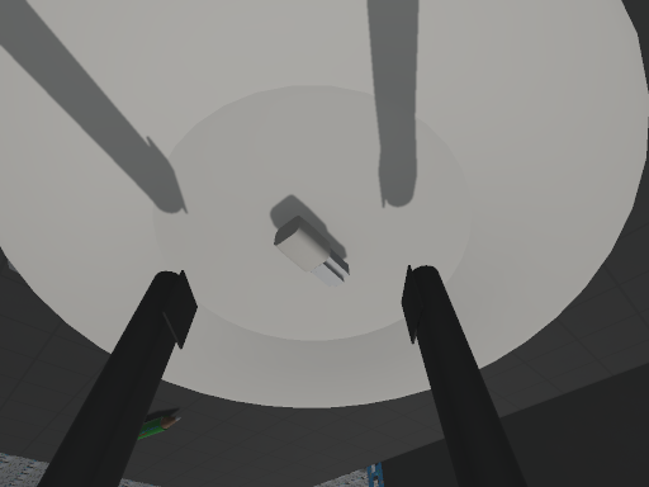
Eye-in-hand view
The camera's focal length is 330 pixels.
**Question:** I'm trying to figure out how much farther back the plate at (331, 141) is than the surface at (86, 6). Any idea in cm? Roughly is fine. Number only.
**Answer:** 3

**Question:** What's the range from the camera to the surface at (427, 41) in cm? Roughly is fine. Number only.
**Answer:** 9

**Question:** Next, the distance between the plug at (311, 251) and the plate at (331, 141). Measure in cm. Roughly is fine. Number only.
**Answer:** 4

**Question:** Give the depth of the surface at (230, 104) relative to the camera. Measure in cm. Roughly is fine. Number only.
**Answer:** 11

